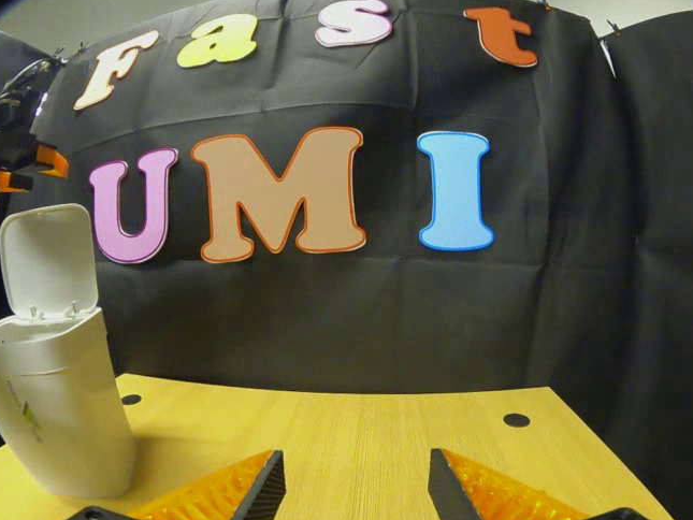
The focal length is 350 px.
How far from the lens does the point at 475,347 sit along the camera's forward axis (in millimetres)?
679

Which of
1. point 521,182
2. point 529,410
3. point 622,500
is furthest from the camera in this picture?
point 521,182

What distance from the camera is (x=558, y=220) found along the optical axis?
0.659 m

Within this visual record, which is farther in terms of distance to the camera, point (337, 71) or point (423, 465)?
point (337, 71)

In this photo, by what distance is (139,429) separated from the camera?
0.469 m

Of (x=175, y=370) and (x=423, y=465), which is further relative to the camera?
(x=175, y=370)

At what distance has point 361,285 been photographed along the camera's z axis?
69.0cm

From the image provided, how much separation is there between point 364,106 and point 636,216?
0.688 m

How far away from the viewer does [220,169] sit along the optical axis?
0.688 metres

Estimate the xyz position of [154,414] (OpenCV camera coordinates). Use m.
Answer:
(-0.367, 0.305, 0.530)

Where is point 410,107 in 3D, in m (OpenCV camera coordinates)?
(0.128, -0.368, 0.674)

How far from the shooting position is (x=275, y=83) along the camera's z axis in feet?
2.293

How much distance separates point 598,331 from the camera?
657 millimetres

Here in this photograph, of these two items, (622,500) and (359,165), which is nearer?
(622,500)

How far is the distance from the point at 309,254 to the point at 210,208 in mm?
239

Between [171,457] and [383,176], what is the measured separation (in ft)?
2.189

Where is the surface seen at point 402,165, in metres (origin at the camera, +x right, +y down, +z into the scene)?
(0.108, -0.216, 0.677)

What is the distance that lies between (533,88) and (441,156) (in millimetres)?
341

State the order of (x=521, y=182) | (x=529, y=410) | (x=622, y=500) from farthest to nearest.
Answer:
(x=521, y=182) > (x=529, y=410) > (x=622, y=500)

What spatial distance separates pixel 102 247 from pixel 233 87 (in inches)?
20.71

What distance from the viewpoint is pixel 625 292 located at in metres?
0.651

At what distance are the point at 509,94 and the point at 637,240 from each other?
48.8 centimetres

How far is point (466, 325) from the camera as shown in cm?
67.8
